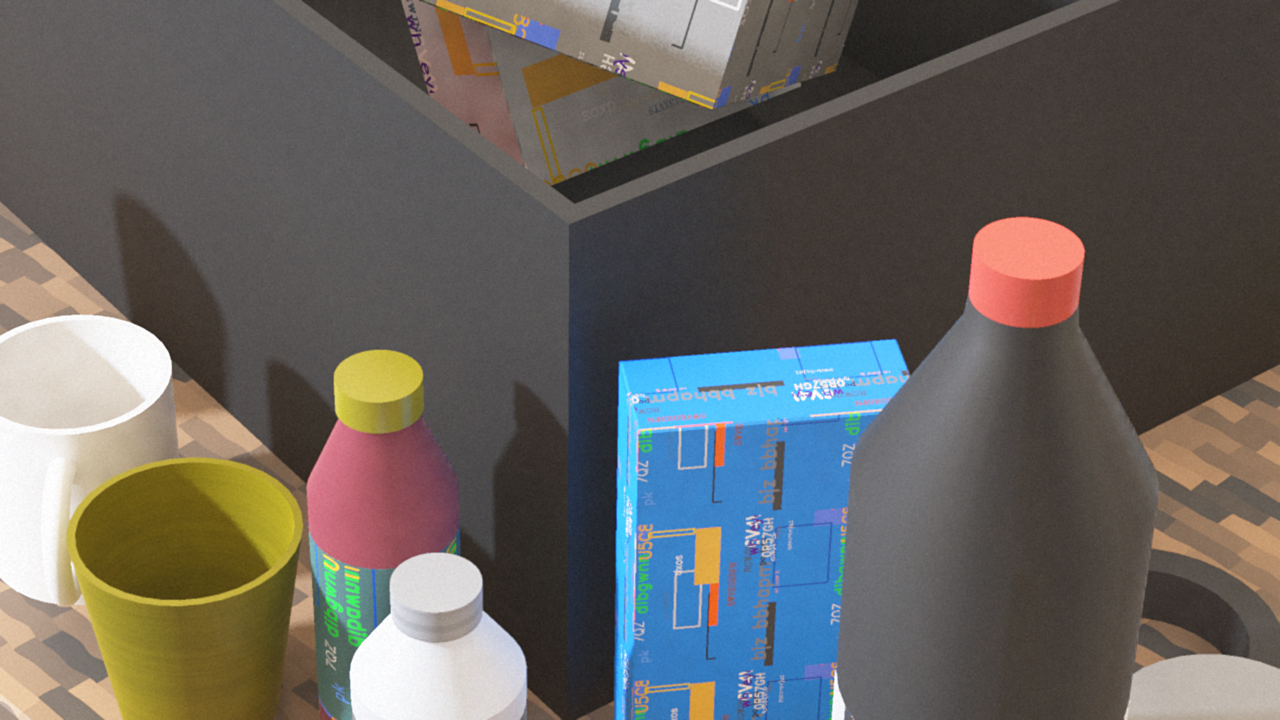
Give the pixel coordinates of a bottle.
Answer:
(999,513)

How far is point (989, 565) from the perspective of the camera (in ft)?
2.845

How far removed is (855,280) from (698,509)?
0.134 metres

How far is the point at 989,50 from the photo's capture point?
44.09 inches

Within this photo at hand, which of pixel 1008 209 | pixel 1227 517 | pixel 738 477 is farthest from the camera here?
pixel 1227 517

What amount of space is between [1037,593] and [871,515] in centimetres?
5.2

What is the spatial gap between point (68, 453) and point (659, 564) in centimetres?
24.5

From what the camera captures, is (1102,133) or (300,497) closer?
(1102,133)

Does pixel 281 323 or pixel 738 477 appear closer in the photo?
pixel 738 477

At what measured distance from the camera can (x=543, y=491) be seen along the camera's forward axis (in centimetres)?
110.6

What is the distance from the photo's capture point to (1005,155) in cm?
115.3

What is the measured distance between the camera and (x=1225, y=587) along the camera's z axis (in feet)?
3.895

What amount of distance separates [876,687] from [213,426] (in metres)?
0.459

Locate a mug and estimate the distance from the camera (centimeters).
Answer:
(72,463), 116.3 centimeters

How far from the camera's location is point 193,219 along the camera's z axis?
1264 mm

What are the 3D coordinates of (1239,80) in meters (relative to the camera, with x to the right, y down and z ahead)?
(0.232, -0.108, 1.223)

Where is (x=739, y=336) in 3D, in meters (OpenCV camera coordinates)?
(0.035, -0.008, 1.108)

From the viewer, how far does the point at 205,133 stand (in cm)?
122.6

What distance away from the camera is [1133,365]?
1274 mm
